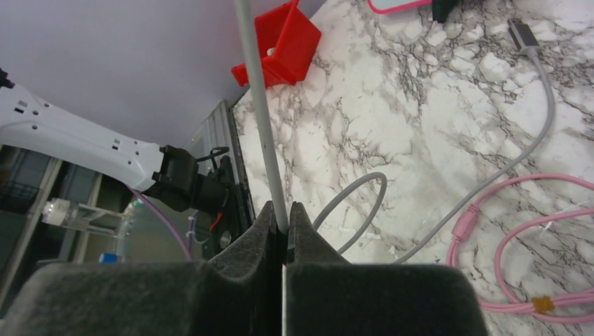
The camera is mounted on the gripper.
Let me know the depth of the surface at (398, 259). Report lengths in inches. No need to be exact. 12 inches
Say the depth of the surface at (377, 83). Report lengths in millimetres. 416 millimetres
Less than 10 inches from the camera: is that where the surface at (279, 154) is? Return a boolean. false
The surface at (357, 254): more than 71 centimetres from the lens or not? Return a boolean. false
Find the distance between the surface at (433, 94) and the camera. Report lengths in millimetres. 346 millimetres
